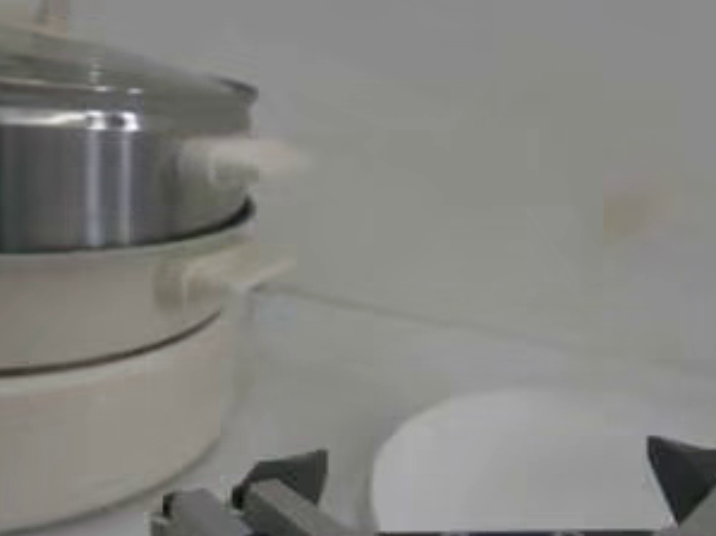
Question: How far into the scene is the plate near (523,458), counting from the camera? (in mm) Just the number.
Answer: 522

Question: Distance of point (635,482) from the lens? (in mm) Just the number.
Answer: 504

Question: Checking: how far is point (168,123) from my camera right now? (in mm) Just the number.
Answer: 397

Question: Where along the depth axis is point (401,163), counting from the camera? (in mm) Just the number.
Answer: 764

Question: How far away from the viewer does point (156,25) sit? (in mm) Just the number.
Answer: 804

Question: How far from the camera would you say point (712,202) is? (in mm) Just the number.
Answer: 689

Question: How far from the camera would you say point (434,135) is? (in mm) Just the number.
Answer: 747

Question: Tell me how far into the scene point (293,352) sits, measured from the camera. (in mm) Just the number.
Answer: 684

